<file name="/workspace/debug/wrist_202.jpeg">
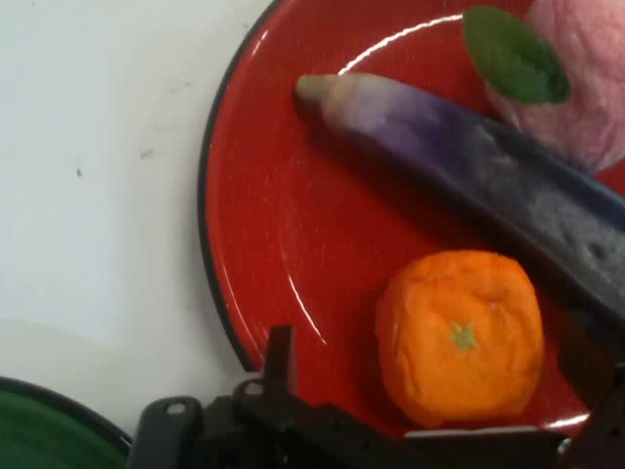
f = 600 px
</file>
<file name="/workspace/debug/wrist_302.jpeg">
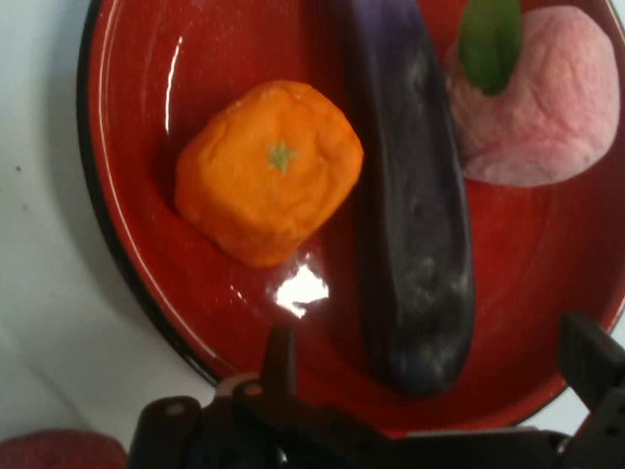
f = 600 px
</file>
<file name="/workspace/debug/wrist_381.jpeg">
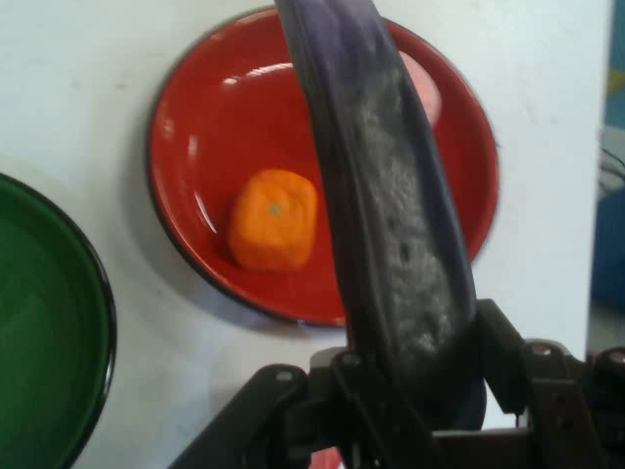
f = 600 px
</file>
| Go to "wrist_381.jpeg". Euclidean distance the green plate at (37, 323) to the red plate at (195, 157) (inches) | 6 |
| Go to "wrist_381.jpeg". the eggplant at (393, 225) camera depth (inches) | 6 |
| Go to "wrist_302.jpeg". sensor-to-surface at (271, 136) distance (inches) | 7 |
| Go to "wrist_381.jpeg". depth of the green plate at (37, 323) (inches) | 14 |
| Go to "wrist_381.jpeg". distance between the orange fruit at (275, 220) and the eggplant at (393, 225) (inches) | 8 |
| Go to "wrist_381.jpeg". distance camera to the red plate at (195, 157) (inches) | 16 |
